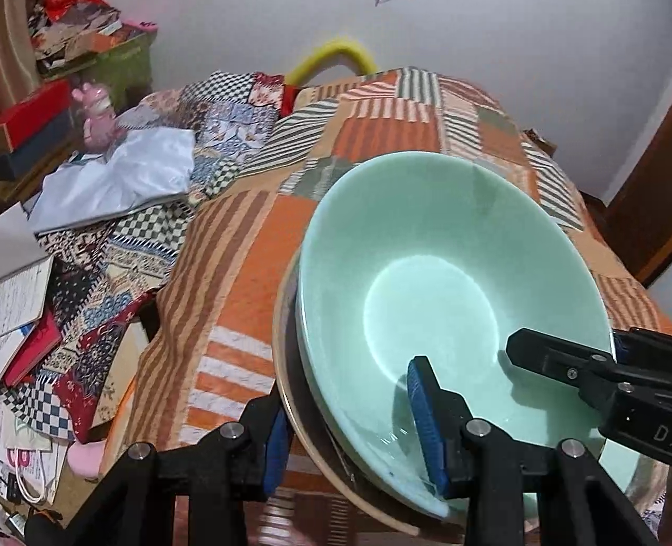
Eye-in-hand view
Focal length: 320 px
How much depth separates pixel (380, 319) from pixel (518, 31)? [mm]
957 mm
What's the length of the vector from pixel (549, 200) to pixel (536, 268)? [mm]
484 mm
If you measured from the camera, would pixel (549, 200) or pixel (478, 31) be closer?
pixel (549, 200)
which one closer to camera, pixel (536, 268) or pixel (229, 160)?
pixel (536, 268)
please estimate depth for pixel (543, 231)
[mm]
138 mm
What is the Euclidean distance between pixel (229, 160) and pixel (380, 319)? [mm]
682 mm
